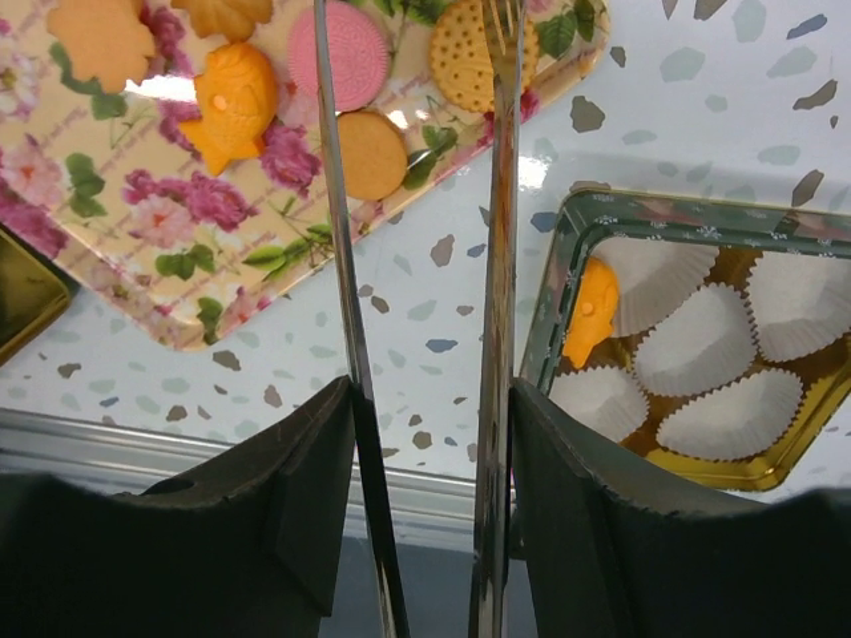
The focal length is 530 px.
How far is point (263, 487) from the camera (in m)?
0.073
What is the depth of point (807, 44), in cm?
23.4
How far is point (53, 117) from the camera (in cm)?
24.9
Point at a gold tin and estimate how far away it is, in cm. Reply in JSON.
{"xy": [595, 215], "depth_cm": 24.4}
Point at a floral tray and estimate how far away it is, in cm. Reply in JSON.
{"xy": [111, 193], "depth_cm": 27.1}
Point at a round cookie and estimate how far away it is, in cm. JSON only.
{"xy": [355, 40], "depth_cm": 22.3}
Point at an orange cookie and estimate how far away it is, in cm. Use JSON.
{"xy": [374, 153], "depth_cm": 25.2}
